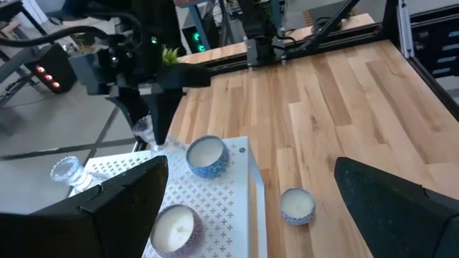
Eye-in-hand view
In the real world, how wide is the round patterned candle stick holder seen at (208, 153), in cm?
6.2 centimetres
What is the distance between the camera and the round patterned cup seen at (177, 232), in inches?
10.5 inches
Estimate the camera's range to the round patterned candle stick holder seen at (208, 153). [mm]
333 millimetres
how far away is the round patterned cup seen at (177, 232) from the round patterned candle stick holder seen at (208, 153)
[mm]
112 millimetres
